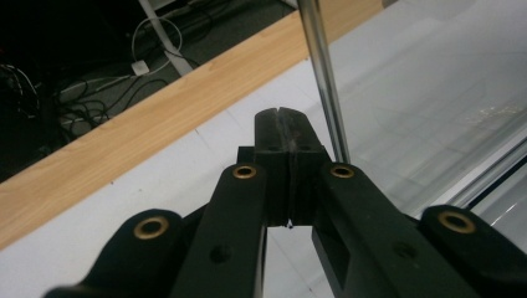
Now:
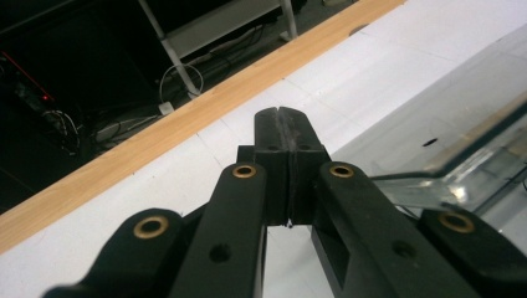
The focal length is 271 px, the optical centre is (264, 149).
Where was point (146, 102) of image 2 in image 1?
[116, 59]
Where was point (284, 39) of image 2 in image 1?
out of view
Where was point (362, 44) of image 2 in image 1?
[405, 18]
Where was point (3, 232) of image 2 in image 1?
out of view
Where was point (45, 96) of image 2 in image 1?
out of view
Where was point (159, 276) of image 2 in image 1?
on the gripper
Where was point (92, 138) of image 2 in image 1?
[55, 98]
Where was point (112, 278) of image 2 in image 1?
on the gripper
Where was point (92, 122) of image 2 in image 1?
[53, 80]
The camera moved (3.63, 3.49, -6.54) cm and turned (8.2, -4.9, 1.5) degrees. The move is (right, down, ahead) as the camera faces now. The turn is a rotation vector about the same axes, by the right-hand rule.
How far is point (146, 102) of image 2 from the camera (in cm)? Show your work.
Match in image 1: (116, 59)
Lens distortion: small
Without the rotation = (116, 59) rotated by (-8.2, 4.9, -1.5) degrees = (148, 106)
Shift in y = 106 − 102 = 4 px, too small to triangulate
Estimated depth ≈ 155.3 cm
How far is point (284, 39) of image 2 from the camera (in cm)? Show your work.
Match in image 1: out of view, so can't triangulate
Estimated depth ≈ 178.1 cm
